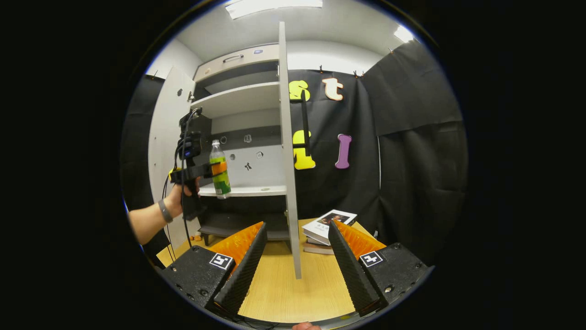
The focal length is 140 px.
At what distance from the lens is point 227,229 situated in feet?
1.89

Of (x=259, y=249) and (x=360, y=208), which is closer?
(x=259, y=249)

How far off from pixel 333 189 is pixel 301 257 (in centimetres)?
69.9

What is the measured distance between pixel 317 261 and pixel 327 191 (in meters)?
0.69

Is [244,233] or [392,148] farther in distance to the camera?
[392,148]

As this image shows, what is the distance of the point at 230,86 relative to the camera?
0.59 meters

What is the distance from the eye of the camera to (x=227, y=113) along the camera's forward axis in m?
0.70

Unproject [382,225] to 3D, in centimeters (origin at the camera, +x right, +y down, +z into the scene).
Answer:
(81.8, 51.0, 97.6)

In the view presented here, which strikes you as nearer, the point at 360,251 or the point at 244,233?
the point at 360,251

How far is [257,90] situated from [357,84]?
1.11 metres

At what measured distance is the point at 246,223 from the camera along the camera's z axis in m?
0.64

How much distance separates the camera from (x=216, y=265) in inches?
2.24

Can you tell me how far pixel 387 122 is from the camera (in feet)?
2.69

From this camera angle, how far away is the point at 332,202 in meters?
1.07

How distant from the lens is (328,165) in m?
1.02

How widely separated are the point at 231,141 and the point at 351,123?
0.94 metres

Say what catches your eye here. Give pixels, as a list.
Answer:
- wooden table (284, 284)

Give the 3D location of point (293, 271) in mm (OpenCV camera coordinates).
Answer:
(1, 394, 385)
